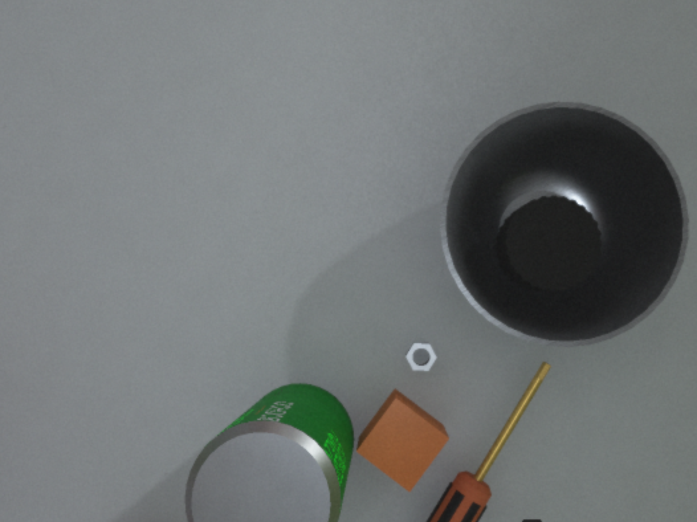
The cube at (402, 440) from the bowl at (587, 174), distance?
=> ~190 millimeters
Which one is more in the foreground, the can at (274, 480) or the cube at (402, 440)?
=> the can
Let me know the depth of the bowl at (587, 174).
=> ~367 millimeters
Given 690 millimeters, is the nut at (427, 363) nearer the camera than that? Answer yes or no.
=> yes
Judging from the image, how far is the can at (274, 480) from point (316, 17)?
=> ~279 millimeters
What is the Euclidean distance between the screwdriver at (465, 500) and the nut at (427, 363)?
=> ~79 millimeters
